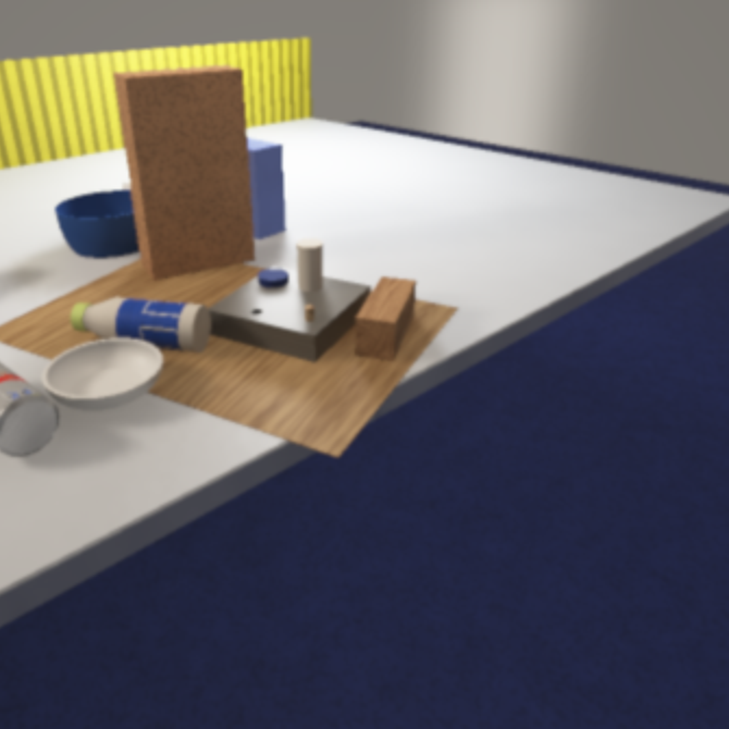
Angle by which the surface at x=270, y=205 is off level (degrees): 90
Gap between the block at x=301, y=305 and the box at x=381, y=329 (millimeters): 11
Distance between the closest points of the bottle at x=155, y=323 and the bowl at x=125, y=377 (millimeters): 17
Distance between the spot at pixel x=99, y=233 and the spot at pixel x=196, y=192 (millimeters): 166
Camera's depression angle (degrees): 31
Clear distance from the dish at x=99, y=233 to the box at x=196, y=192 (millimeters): 36
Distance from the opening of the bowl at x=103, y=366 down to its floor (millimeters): 23
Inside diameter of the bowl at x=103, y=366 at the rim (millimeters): 98
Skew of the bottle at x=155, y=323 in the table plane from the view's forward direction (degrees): 82
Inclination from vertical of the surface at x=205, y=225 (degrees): 0
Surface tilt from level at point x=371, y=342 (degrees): 90
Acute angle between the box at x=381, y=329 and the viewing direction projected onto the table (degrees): 14
